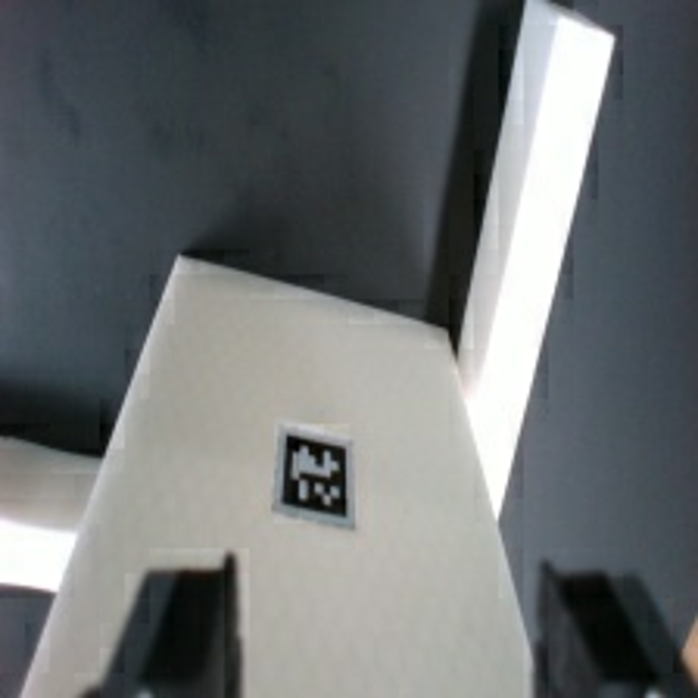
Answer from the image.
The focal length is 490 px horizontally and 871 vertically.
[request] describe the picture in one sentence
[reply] A wrist-camera view of a pale flat panel with a black-and-white square marker on it, bright white bar-like pieces beside it, a dark grey surface behind, and dark gripper fingers at the bottom edge.
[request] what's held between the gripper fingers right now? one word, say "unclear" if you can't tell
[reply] unclear
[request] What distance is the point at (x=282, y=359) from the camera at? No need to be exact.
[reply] The camera is 182 millimeters from the point at (x=282, y=359).
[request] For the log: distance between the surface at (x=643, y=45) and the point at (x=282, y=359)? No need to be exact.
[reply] Roughly 159 millimeters in a straight line.
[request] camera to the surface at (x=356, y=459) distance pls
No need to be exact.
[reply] 161 millimeters or so.
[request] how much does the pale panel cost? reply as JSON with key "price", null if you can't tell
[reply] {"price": null}
